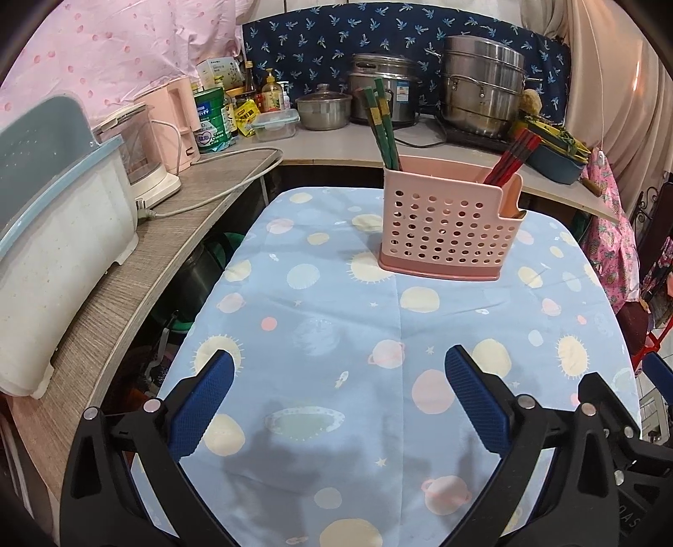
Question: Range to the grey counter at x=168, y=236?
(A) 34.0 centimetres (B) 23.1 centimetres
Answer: A

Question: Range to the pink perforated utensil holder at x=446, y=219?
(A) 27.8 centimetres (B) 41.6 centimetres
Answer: A

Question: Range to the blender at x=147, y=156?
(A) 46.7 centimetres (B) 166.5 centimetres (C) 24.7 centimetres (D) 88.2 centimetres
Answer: A

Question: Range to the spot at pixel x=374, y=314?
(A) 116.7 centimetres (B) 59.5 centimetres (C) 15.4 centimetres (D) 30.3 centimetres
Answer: D

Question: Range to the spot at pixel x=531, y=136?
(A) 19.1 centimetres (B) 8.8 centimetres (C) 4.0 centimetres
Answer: A

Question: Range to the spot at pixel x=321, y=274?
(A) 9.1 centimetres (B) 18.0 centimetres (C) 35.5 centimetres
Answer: C

